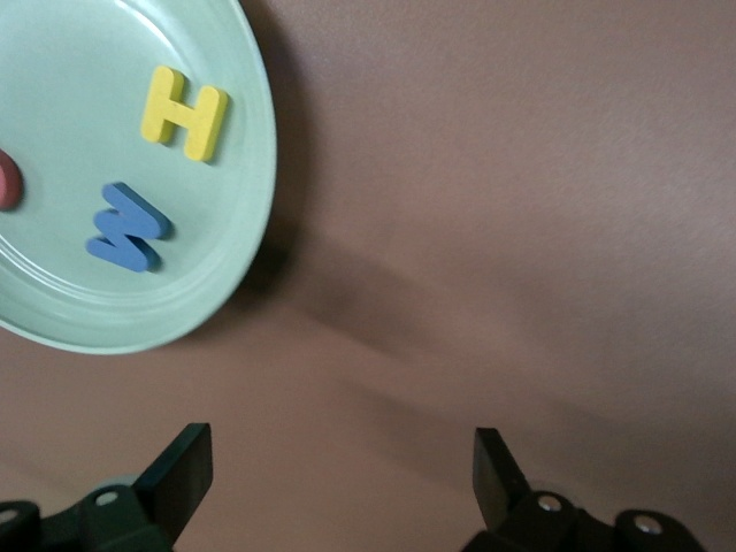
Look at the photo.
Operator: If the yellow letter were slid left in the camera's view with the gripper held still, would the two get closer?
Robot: no
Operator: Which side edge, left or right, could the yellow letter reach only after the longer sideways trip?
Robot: right
